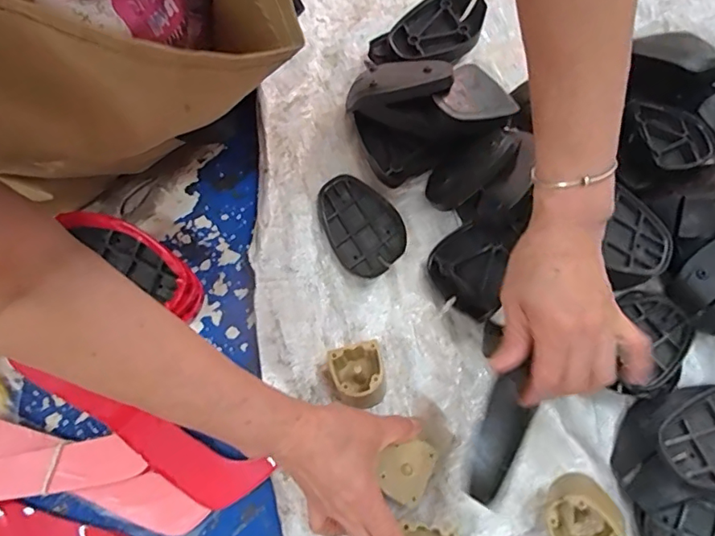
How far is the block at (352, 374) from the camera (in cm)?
46.8
